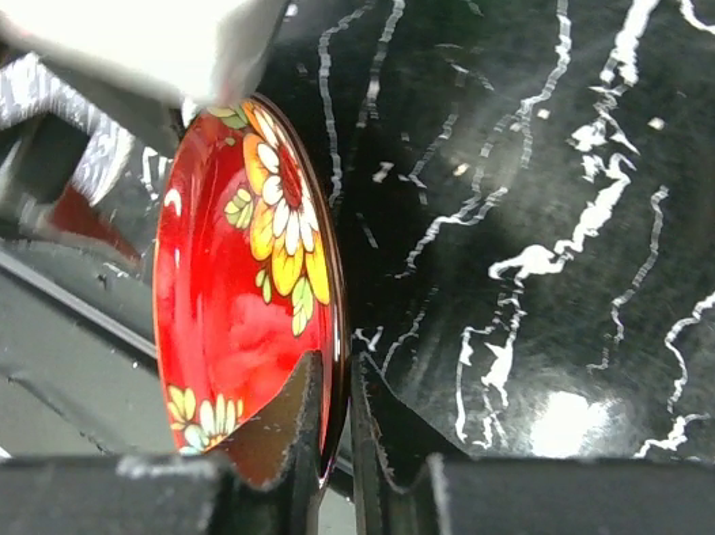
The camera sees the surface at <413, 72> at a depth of 7 in.
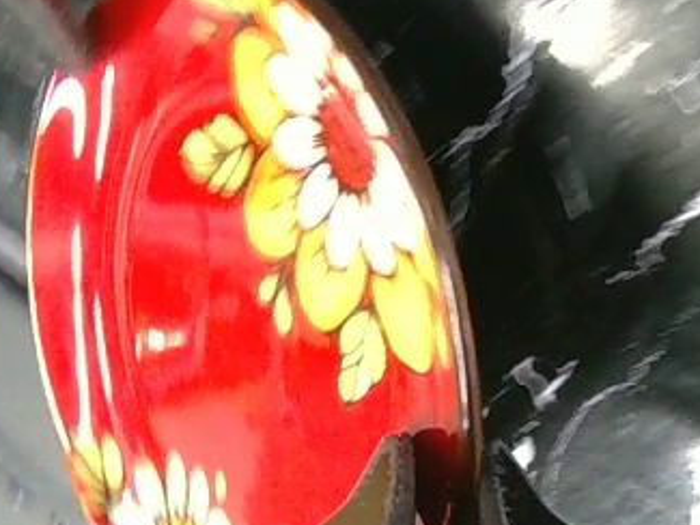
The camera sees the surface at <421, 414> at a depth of 5 in.
